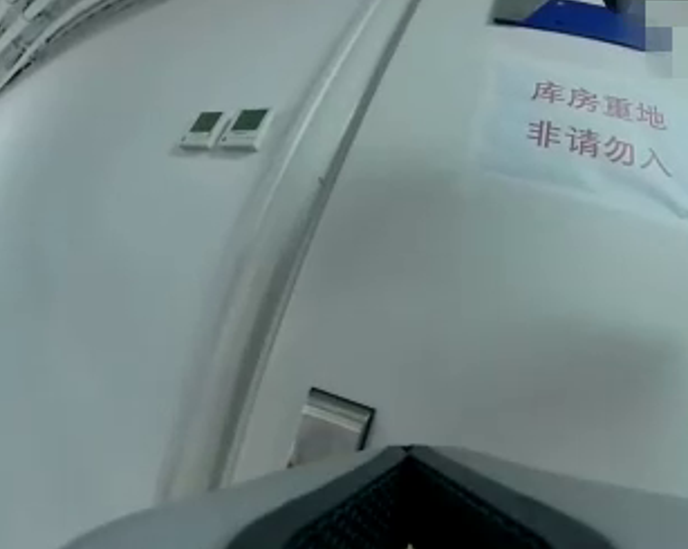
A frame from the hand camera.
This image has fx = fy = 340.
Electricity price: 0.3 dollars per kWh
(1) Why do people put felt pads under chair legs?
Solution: Felt pads help keep the chair from scratching the floor and make it quieter to move.
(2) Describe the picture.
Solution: A dark gripper edge is at the bottom of a tilted view of a pale door with a metal fitting and a red-lettered Chinese sign, beside a white wall with two small panels with dark screens.
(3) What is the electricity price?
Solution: 0.3 dollars per kWh
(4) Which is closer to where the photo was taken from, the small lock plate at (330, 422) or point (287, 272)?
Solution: the small lock plate at (330, 422)
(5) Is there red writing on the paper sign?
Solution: Yes, red Chinese characters.
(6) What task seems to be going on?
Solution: The gripper seems to be near a closed door, perhaps about to open it, though the task isn't certain.
